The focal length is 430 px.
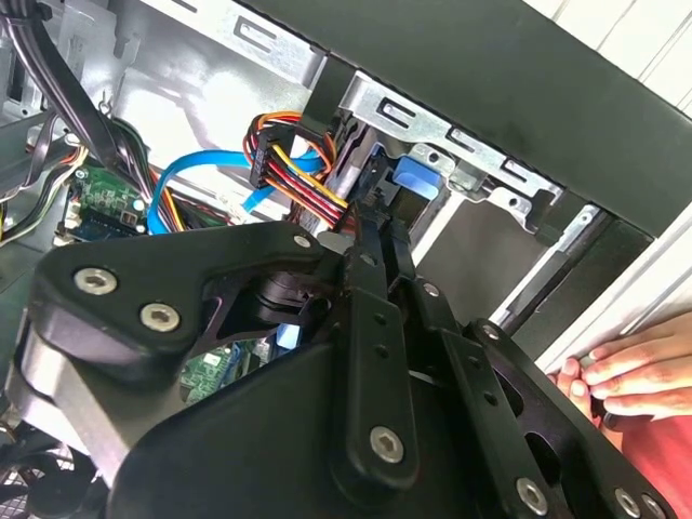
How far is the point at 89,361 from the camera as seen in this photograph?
6.9 centimetres

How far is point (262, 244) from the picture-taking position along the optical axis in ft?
0.343

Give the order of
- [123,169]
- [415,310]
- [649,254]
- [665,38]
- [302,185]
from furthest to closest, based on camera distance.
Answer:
1. [649,254]
2. [665,38]
3. [123,169]
4. [302,185]
5. [415,310]

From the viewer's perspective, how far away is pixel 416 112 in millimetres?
133

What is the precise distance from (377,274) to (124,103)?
0.261m

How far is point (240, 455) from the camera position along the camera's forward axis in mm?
61

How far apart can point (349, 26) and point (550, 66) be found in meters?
0.059

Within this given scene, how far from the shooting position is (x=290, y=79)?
12.8 cm

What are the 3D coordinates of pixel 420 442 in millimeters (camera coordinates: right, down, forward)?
(14, 34, 78)

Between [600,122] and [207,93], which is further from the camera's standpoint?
[207,93]

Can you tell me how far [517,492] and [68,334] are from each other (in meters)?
0.075

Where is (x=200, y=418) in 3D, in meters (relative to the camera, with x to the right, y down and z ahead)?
(-0.021, 0.024, 0.063)

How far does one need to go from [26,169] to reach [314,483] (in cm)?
25.1

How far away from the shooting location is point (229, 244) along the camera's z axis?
0.098 meters

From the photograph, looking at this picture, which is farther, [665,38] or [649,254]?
[649,254]

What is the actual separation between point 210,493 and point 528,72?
130 millimetres

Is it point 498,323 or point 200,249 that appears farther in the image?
point 498,323

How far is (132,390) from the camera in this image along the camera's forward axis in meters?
0.069

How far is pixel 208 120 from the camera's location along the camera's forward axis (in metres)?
0.299

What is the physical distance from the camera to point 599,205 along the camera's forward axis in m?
0.146

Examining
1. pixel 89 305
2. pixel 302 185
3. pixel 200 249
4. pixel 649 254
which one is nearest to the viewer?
pixel 89 305

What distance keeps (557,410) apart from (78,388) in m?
0.100

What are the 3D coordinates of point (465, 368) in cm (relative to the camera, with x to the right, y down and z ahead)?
(2.6, 2.4, 9.3)
